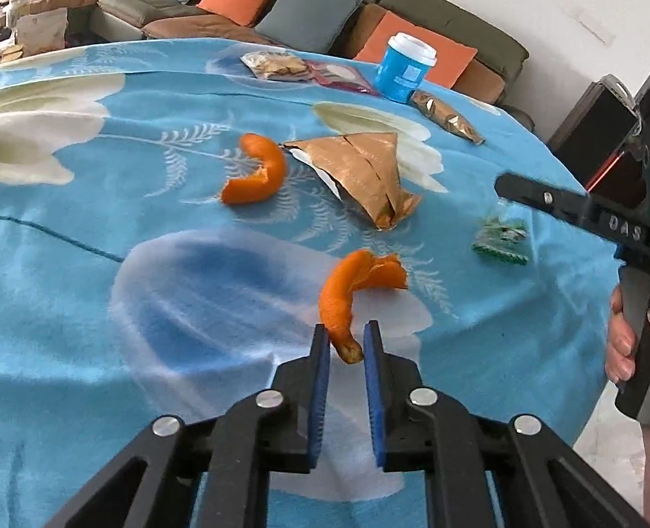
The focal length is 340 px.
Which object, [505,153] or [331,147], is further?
[505,153]

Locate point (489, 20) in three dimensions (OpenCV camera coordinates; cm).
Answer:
(75.4, -113.8, 114.8)

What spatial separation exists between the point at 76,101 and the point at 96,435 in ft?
0.70

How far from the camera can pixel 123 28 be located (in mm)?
1186

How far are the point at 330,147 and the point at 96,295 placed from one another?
0.15m

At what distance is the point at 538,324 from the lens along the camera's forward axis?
0.652 feet

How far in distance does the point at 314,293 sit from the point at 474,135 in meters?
0.32

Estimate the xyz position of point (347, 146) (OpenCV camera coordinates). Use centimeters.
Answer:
(1.3, -7.2, 19.9)

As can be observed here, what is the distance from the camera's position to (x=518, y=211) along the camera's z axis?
0.29 m

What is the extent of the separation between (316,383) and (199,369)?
51 mm

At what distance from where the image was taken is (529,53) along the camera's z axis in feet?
3.75

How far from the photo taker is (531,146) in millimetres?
473

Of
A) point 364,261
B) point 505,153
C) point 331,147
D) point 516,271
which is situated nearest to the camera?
point 364,261

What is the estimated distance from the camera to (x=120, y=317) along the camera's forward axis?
4.45 inches

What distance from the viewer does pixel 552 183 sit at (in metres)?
0.40

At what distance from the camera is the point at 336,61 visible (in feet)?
1.16

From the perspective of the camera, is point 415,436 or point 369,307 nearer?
point 415,436

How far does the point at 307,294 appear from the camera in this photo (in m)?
0.15

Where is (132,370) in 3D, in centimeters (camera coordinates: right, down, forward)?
(-6.9, 3.9, 10.3)

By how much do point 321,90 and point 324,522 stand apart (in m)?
0.32

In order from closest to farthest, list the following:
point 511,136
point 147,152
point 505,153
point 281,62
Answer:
point 147,152
point 281,62
point 505,153
point 511,136

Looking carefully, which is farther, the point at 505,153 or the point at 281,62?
the point at 505,153

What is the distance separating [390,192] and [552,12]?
168.6cm
